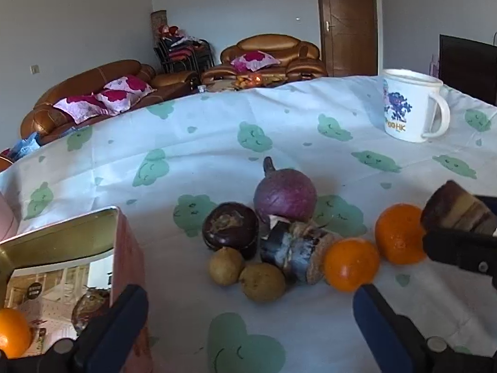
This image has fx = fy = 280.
Prompt: Grasp planning: width of the brown fruit @ <261, 281>? Tell me briefly.
Response: I'd say 2.7 centimeters.

Prompt: Please compare the white floral mug @ <411, 96> and the brown fruit @ <261, 281> and say which is nearer to the camera. Tell me briefly.
Response: The brown fruit is nearer the lens.

